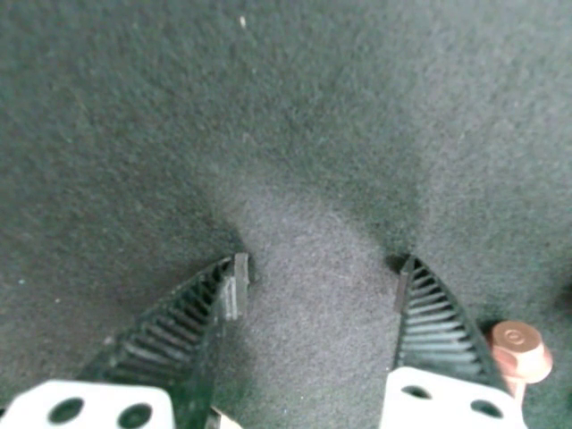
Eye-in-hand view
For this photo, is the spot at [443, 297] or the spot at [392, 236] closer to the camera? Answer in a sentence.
The spot at [443, 297] and the spot at [392, 236] differ in depth, and the closer of them is the spot at [443, 297].
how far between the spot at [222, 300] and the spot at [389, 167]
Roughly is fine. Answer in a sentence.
Going straight from the spot at [222, 300] to the spot at [389, 167] covers 7 centimeters.
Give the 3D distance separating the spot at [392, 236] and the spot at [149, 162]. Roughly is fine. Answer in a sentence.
Between the spot at [392, 236] and the spot at [149, 162], the distance is 8 centimeters.
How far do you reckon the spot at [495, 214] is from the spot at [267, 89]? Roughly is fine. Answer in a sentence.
The distance separating the spot at [495, 214] and the spot at [267, 89] is roughly 8 centimeters.
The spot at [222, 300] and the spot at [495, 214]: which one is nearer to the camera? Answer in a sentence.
For the spot at [222, 300] versus the spot at [495, 214], closer to the camera is the spot at [222, 300].
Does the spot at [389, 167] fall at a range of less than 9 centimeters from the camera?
No.
